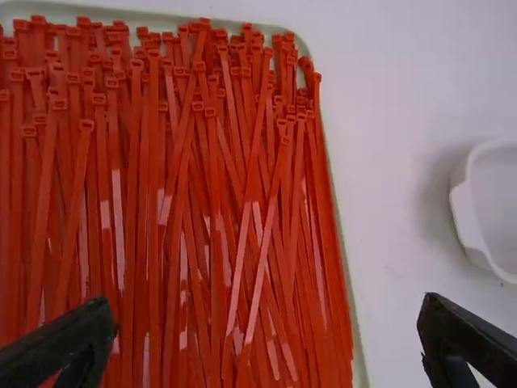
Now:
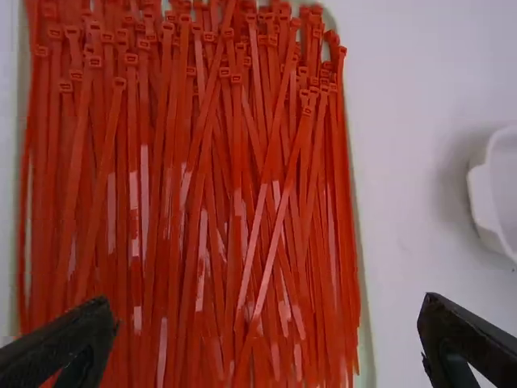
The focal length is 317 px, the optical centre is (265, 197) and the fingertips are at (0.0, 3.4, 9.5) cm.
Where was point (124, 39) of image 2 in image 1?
[91, 78]
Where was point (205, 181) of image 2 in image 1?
[183, 217]
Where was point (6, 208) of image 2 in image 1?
out of view
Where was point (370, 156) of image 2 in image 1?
[352, 181]
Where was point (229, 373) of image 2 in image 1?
out of view
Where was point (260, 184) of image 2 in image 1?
[241, 218]
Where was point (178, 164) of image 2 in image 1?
[154, 201]
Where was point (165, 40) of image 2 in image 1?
[134, 77]
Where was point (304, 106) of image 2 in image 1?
[282, 136]
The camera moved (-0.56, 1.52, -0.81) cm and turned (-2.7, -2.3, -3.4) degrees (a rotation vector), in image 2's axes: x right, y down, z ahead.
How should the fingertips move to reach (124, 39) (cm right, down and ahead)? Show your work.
Same point in image 1: (91, 78)
Lens distortion: small, but there's too little parallax to triangulate reliably
Estimated depth ≈ 23.5 cm
Right of the camera ≈ -10.6 cm
Down from the camera ≈ -11.9 cm
From the fingertips = (right, down, depth) - fingertips = (-10.6, -11.9, 23.5) - (0.0, 3.4, 9.5) = (-10.6, -15.3, 14.0) cm
Between the fingers? no
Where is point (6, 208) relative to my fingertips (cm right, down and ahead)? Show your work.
Same point in image 1: out of view, so can't triangulate
Estimated depth ≈ 21.0 cm
Right of the camera ≈ -17.5 cm
Down from the camera ≈ 0.7 cm
From the fingertips = (right, down, depth) - fingertips = (-17.5, 0.7, 21.0) - (0.0, 3.4, 9.5) = (-17.5, -2.7, 11.5) cm
Between the fingers? no
